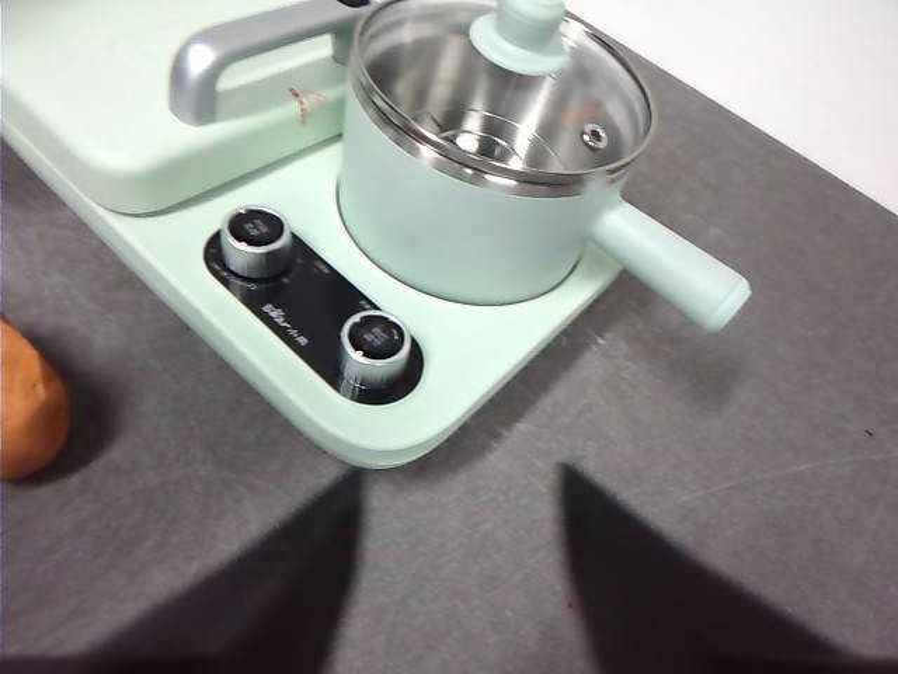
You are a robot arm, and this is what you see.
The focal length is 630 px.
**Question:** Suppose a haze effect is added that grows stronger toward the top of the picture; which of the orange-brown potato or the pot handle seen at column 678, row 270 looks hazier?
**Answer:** the pot handle

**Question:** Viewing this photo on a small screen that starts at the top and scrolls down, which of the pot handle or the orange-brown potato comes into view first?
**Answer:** the pot handle

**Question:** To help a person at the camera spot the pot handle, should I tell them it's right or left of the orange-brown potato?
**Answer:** right

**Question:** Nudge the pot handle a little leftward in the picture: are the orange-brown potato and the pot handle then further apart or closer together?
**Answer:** closer together

